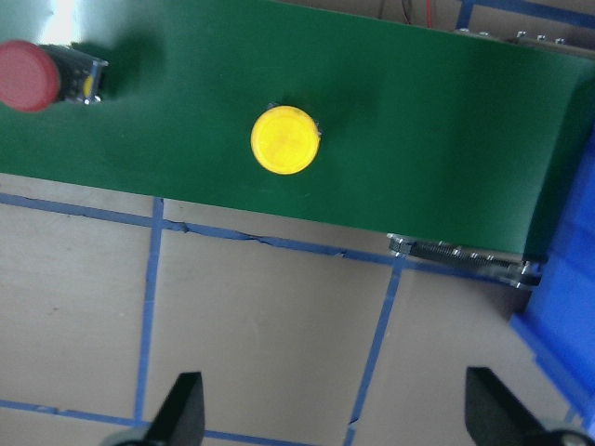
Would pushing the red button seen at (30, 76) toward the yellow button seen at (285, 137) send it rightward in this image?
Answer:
yes
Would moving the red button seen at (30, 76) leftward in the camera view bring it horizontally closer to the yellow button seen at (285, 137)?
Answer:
no
